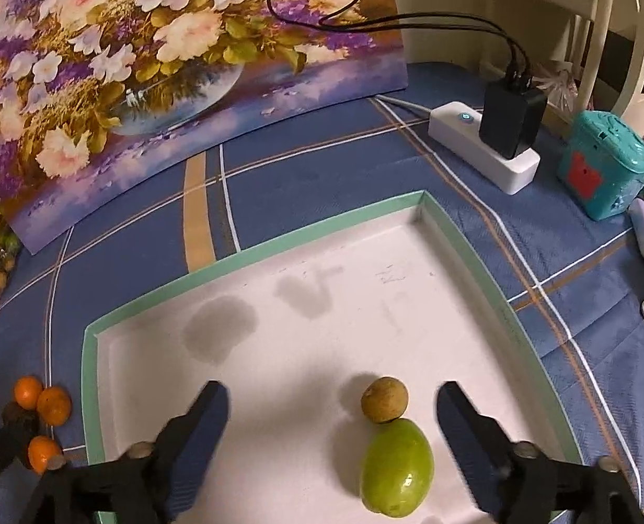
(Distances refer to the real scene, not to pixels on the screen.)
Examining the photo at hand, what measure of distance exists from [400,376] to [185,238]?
214 millimetres

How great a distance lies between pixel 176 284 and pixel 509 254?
253mm

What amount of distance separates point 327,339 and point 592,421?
0.656ft

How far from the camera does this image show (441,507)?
135 millimetres

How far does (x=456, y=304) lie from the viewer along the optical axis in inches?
8.06

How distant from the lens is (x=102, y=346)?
219 mm

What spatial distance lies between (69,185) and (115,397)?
0.959 ft

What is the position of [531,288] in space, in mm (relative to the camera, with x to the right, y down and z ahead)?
(156, 15, 202)

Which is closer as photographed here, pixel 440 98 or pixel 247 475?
pixel 247 475

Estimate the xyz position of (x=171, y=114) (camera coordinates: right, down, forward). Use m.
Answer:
(-0.174, -0.177, 0.319)

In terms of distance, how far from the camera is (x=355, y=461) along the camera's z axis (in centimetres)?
15.9

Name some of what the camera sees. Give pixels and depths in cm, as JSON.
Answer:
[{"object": "power strip", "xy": [483, 145], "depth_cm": 25.8}, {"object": "flower painting", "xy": [164, 62], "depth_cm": 27.6}, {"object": "small brown fruit", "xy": [384, 400], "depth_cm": 15.7}, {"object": "green fruit", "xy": [397, 467], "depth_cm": 12.4}]

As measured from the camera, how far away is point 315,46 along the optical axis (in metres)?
0.316

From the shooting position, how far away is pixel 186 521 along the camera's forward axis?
0.145m

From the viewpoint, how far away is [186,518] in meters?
0.147

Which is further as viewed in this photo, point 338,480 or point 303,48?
point 303,48

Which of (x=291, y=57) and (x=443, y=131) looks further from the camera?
(x=291, y=57)

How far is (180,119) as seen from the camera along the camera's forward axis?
1.071 ft
